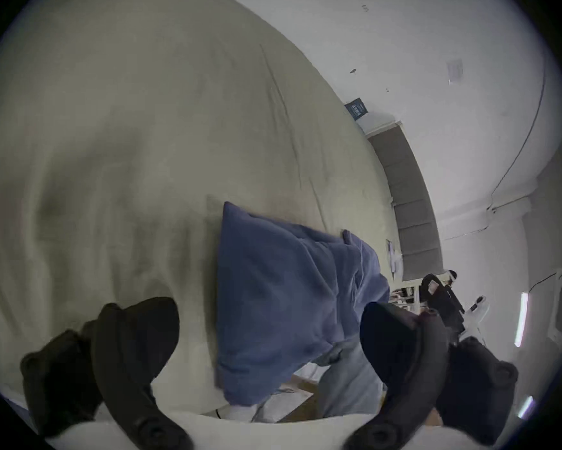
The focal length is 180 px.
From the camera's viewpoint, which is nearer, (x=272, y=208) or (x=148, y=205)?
(x=148, y=205)

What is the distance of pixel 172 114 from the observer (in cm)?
11.7

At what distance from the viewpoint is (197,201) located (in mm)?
127

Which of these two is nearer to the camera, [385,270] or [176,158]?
[176,158]

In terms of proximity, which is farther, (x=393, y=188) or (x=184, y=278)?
(x=393, y=188)

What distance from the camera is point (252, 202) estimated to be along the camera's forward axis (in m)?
0.170

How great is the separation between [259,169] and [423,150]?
2144mm

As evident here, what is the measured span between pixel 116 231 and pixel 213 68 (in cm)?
21.6

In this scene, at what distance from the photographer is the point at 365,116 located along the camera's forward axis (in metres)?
1.157

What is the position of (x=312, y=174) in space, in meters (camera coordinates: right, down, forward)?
(0.052, -0.080, 0.283)

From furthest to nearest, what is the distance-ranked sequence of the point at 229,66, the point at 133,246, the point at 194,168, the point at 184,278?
the point at 229,66 → the point at 194,168 → the point at 184,278 → the point at 133,246

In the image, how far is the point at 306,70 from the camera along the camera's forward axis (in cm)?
51.9

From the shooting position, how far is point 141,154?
3.77 inches

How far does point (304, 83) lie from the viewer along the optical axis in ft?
1.377

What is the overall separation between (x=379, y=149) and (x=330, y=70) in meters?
0.690

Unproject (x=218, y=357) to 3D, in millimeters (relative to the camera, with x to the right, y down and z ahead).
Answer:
(-45, 99, 108)

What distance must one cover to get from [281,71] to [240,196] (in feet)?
1.151

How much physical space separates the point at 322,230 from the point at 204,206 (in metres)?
0.182

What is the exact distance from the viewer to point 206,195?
0.439 ft

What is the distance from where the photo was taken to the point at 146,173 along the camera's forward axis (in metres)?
0.098

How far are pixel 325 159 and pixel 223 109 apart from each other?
0.775ft

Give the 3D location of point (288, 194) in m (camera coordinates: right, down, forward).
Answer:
(0.010, -0.037, 0.218)

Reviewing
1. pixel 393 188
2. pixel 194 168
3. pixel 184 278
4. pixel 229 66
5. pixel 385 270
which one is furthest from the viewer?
pixel 393 188
